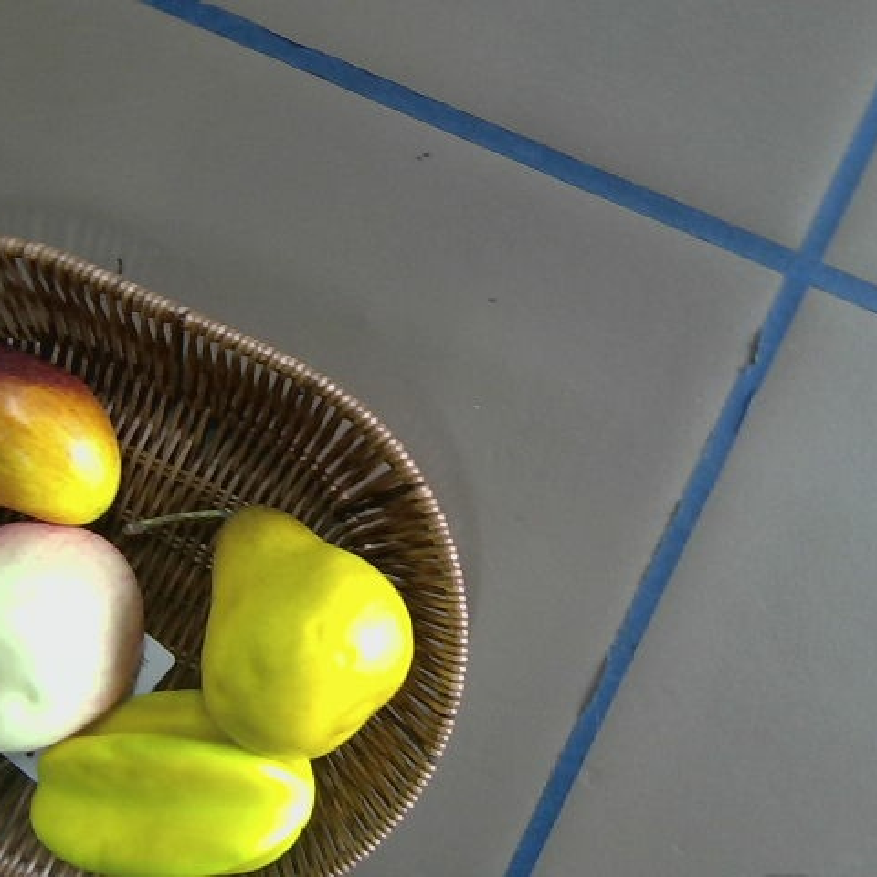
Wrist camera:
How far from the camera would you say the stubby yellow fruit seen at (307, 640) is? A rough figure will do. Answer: 28 cm
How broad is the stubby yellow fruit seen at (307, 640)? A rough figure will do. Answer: 7 cm
